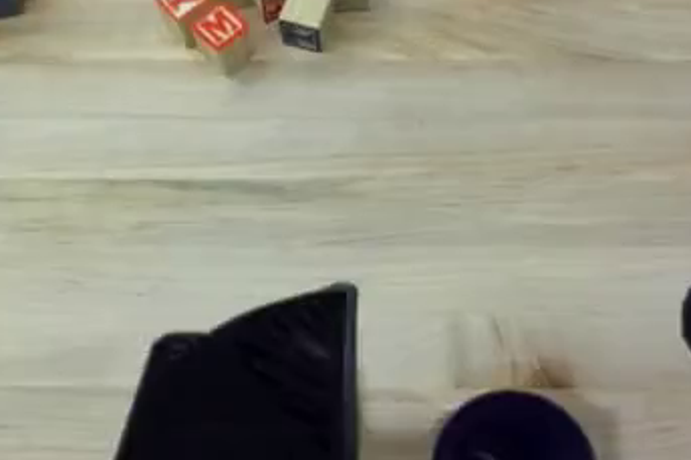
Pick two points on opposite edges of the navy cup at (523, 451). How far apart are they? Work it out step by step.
Physical size: about 7.2 cm
Edges: (434, 449), (593, 454)
Size in the image = sqrt((593 - 434)^2 + (454 - 449)^2) = 159 px
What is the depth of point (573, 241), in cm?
47.2
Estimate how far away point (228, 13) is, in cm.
49.3
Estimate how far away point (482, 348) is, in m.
0.452
